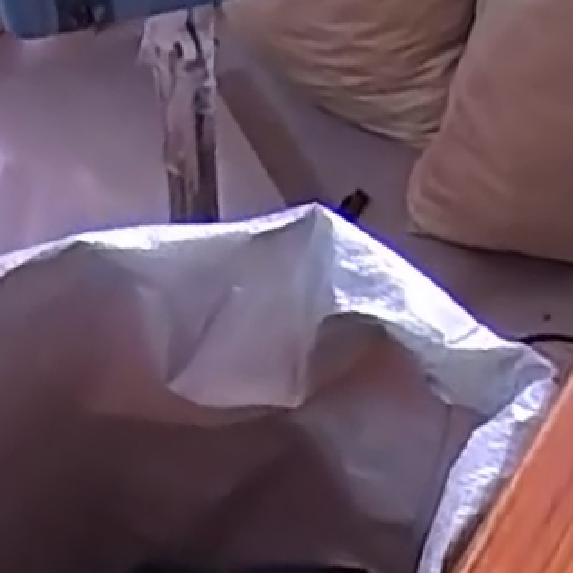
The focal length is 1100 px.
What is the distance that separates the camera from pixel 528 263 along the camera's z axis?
1189mm

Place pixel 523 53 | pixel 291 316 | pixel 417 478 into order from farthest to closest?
pixel 523 53 > pixel 417 478 > pixel 291 316

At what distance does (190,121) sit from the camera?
75.3cm

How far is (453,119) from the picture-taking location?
3.803 ft

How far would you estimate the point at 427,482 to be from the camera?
0.677 metres

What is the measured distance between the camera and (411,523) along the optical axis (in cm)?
71.5

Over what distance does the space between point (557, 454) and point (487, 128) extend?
30.48 inches

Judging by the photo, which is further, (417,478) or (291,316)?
(417,478)

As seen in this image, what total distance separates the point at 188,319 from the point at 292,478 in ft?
0.880

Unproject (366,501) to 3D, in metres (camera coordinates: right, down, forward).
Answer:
(0.050, 0.137, 0.725)

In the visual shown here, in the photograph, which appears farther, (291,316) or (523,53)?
(523,53)

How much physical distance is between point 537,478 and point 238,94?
43.12 inches

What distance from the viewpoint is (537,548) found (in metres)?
0.379

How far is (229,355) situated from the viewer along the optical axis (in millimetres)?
568

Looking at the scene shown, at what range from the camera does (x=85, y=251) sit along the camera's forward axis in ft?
1.650

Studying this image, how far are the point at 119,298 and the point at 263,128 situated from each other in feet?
3.018

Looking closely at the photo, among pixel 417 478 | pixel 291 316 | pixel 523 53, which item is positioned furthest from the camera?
pixel 523 53

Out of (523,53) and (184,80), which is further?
(523,53)

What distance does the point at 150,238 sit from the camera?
20.10 inches

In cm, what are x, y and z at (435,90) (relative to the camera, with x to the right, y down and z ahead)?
(16.7, -22.3, 125.8)

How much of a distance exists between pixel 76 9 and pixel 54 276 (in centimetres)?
17.7

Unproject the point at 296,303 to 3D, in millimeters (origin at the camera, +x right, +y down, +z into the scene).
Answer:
(4, 8, 554)

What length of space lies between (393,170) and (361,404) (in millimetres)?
750
